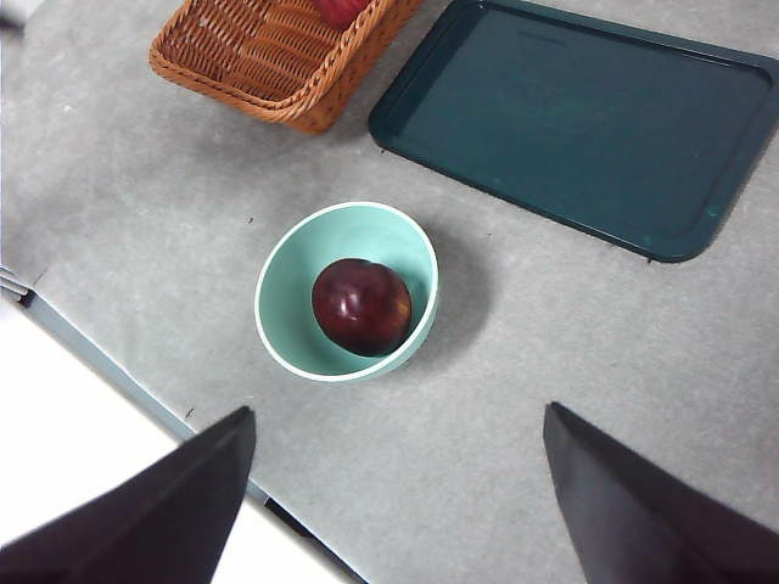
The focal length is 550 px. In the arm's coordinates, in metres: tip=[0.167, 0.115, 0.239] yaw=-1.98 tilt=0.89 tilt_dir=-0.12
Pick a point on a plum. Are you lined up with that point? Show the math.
Plum: at (362, 305)
Spot straight below the gripper: (524, 513)
Offset right in the picture: about -0.078 m
Offset up in the picture: about 0.111 m
Picture right, in the arm's axes = (cos(yaw), sin(yaw)) = (cos(-1.98), sin(-1.98)) = (-0.398, -0.917)
Picture up, in the arm's axes = (-sin(yaw), cos(yaw)) = (0.917, -0.398)
Move = offset right * picture right + offset up * picture up = -0.078 * (-0.398, -0.917) + 0.111 * (0.917, -0.398) = (0.133, 0.027) m
New position = tip + move = (0.167, 0.115) + (0.133, 0.027) = (0.300, 0.142) m
Distance to move = sqrt(0.133^2 + 0.027^2) = 0.136 m
Lined up (within 0.02 m)? 0.136 >= 0.02, so no
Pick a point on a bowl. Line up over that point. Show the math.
Bowl: at (290, 293)
Spot straight below the gripper: (524, 513)
Offset right in the picture: about -0.137 m
Offset up in the picture: about 0.135 m
Picture right, in the arm's axes = (cos(yaw), sin(yaw)) = (cos(-1.98), sin(-1.98)) = (-0.398, -0.917)
Picture up, in the arm's axes = (-sin(yaw), cos(yaw)) = (0.917, -0.398)
Move = offset right * picture right + offset up * picture up = -0.137 * (-0.398, -0.917) + 0.135 * (0.917, -0.398) = (0.178, 0.072) m
New position = tip + move = (0.167, 0.115) + (0.178, 0.072) = (0.345, 0.187) m
Distance to move = sqrt(0.178^2 + 0.072^2) = 0.192 m
Already lined up (within 0.02 m)? 0.192 >= 0.02, so no
